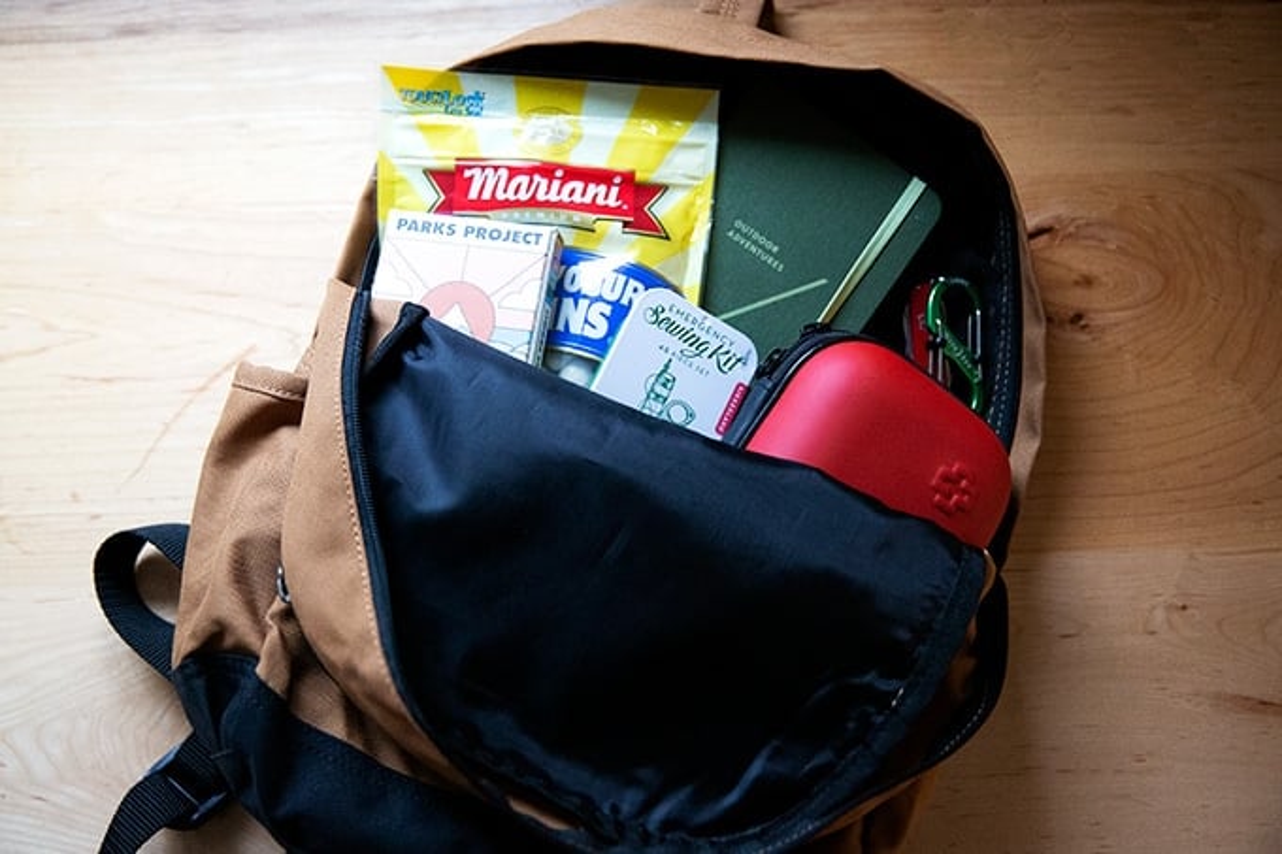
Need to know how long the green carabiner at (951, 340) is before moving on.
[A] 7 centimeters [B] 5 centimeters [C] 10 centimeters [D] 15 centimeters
A
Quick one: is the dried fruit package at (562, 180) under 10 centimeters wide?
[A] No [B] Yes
A
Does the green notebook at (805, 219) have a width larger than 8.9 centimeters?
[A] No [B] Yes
B
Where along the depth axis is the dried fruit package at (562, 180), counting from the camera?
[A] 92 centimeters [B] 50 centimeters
A
